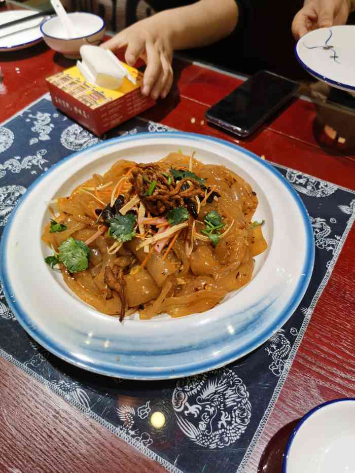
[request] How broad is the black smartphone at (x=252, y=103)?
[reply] 2.4 inches.
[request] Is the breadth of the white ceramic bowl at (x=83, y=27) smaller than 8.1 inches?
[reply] Yes.
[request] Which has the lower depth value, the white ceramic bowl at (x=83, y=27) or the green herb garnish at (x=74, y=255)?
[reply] The green herb garnish.
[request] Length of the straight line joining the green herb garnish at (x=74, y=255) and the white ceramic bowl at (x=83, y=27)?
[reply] 21.2 inches.
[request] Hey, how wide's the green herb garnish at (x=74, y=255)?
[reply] 1.2 inches.
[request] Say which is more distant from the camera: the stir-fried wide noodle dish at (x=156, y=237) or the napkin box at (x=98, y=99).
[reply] The napkin box.
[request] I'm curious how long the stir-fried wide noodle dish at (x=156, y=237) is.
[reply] 8.4 inches.
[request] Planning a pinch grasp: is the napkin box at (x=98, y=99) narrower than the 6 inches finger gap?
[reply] Yes.
